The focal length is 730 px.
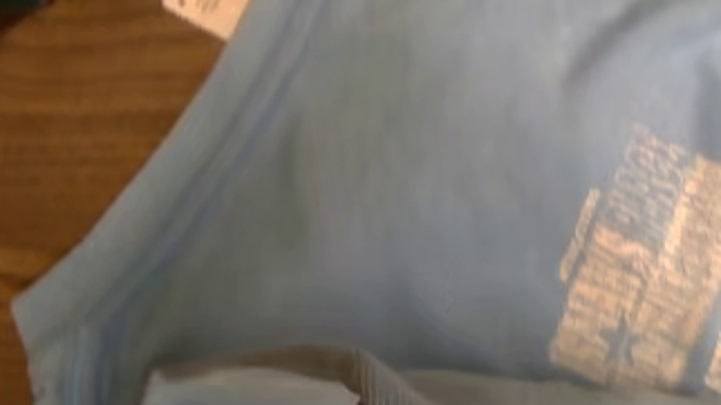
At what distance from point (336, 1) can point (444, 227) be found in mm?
81

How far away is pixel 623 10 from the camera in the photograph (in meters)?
0.25

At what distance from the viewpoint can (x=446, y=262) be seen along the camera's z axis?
24.0 cm

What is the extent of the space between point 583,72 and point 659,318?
9.0 cm

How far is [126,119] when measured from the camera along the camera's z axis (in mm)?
236

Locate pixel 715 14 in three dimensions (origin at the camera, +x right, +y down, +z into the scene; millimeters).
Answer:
(127, -68, 248)

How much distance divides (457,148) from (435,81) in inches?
0.92

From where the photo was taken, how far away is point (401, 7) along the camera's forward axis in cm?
24.1

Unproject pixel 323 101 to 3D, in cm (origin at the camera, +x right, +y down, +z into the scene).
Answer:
(-1.1, -3.2, 23.9)

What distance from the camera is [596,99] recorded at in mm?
245

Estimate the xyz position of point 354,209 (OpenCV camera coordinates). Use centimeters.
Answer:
(-0.1, 0.2, 23.8)

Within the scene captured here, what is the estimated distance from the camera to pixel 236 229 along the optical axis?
9.29 inches

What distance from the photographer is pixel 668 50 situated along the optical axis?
0.25 meters

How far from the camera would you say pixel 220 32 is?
23.8 centimetres

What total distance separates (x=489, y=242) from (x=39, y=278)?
0.14 m

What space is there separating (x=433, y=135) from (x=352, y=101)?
0.093ft

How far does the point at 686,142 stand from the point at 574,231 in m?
0.05

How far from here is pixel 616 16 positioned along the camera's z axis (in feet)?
0.81
